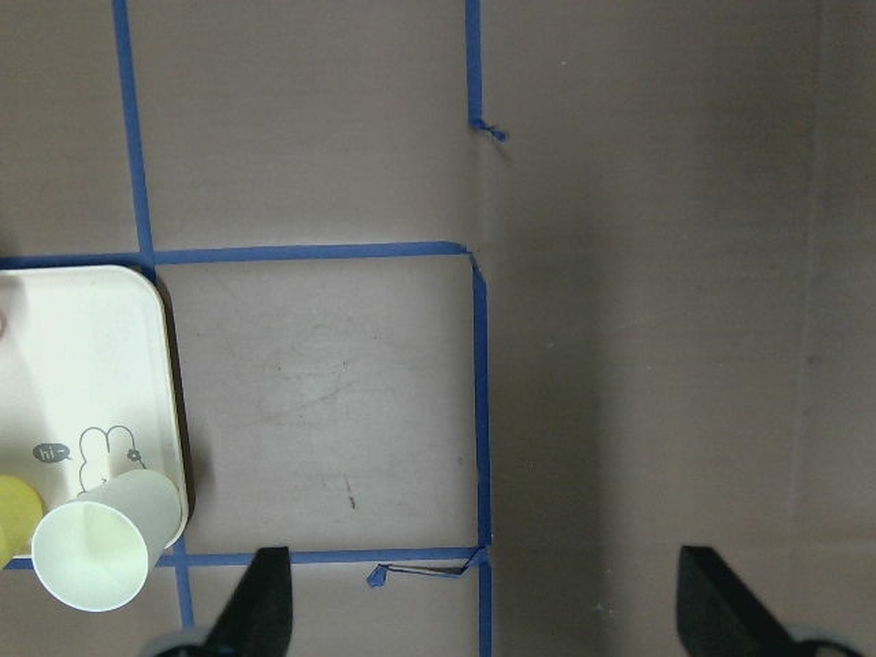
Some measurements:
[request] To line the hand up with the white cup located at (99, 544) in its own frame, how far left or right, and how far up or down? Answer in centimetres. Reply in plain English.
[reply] In the tool frame, pointing the fingers straight at the white cup located at (99, 544) calls for a shift of 26.4 centimeters left and 13.1 centimeters down.
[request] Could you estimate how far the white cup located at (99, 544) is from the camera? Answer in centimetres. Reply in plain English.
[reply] Seen from the camera, the white cup located at (99, 544) lies at a depth of 46.1 centimeters.
